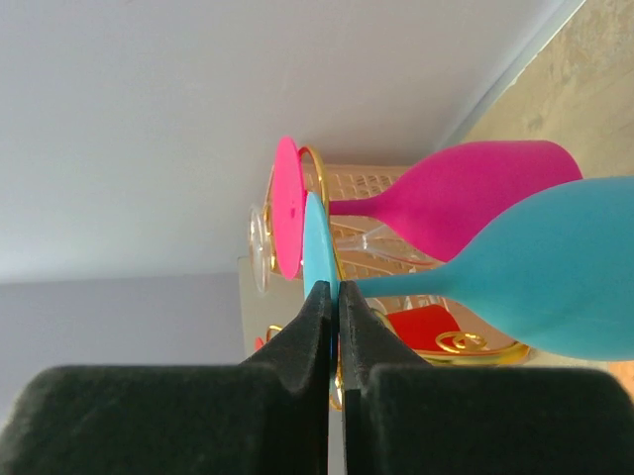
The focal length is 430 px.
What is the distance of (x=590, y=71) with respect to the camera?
425 mm

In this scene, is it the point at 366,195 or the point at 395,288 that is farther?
the point at 366,195

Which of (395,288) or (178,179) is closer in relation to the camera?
(395,288)

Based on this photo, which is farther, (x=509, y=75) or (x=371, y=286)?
(x=509, y=75)

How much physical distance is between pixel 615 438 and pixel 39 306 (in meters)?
1.121

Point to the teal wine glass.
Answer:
(606, 267)

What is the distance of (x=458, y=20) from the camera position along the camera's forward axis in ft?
1.516

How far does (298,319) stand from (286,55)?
1.390ft

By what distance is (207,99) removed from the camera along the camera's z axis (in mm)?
512

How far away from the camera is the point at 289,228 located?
0.239m

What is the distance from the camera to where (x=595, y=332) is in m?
0.148

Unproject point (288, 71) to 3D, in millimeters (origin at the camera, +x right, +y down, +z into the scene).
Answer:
(-31, -187, 490)

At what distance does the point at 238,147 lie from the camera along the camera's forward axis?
0.607m

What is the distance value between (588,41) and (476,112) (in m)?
0.183

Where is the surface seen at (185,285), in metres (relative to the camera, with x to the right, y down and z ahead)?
(-0.312, 0.115, 1.044)

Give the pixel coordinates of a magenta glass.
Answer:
(469, 199)

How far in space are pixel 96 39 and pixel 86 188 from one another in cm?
28.8

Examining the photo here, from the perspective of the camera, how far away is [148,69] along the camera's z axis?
0.461m

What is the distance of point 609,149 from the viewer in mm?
407
